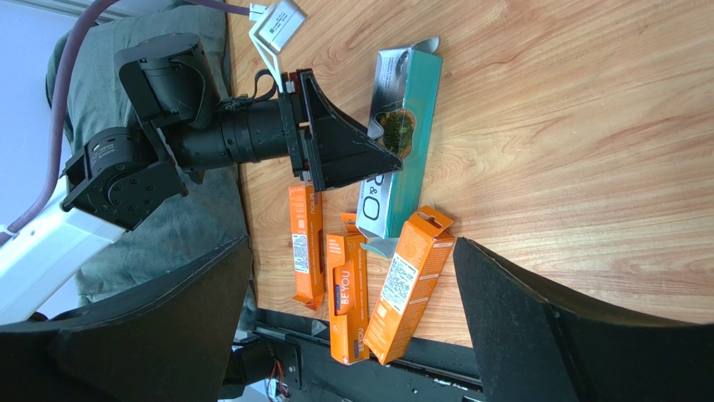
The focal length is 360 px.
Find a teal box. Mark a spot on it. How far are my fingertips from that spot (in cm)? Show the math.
Where the fingertips would meet: at (351, 241), depth ≈ 14.9 cm
Teal box: at (408, 73), depth ≈ 33.5 cm
Forward = object depth − fingertip depth = 33.5 − 14.9 = 18.6 cm
Right of the fingertips ≈ 5.2 cm
Down from the fingertips ≈ -13.5 cm
Straight-line distance = √(forward² + right² + down²) = √(18.6² + 5.2² + (-13.5)²) = 23.6 cm
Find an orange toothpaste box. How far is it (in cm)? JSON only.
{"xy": [305, 200], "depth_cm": 49.4}
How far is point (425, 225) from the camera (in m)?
0.34
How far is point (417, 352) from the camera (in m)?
0.40
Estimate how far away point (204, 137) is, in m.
0.32
